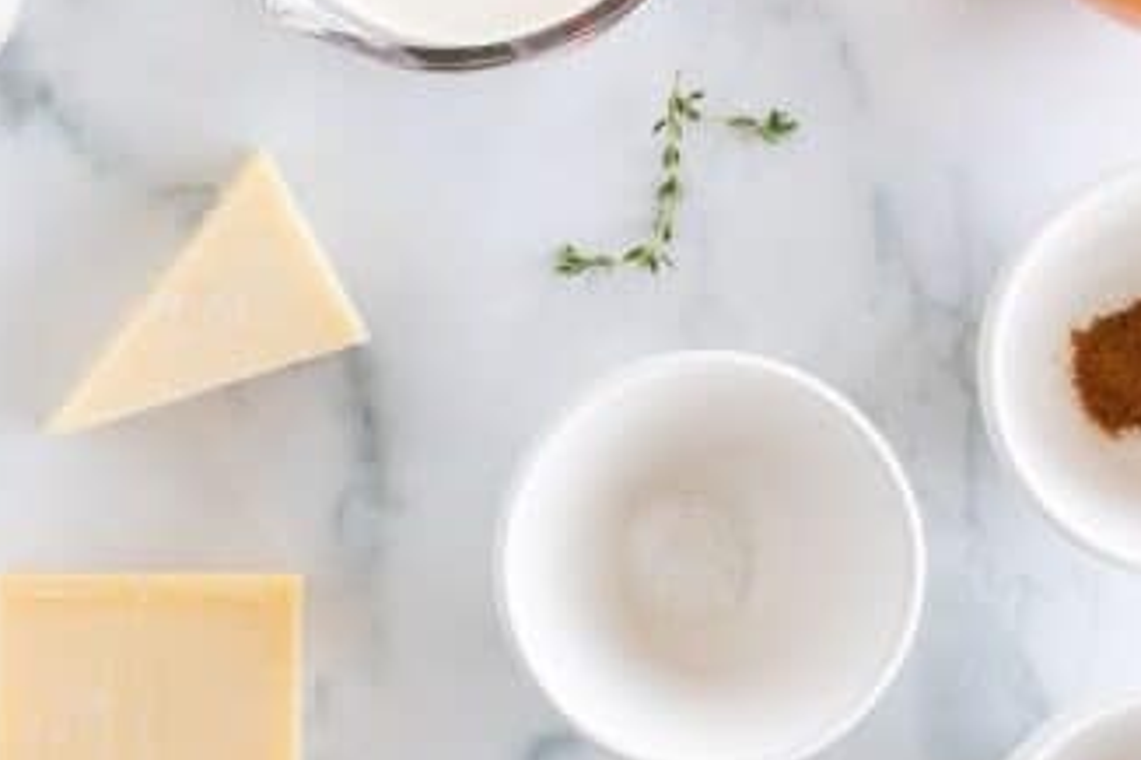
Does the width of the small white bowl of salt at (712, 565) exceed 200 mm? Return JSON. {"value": false}
